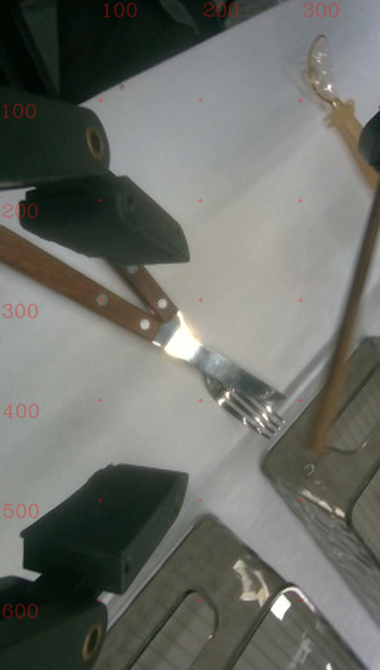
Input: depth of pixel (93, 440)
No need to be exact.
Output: Roughly 20 cm.
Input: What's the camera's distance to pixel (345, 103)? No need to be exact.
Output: Roughly 27 cm.
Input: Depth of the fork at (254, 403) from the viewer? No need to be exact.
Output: Roughly 24 cm.
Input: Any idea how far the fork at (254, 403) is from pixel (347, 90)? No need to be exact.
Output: Roughly 26 cm.
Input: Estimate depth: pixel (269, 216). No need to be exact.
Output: Roughly 25 cm.
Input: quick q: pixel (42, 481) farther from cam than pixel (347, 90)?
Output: Nope.
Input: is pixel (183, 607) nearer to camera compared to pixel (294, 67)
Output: Yep.
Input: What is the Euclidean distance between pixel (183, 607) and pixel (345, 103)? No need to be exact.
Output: Roughly 36 cm.
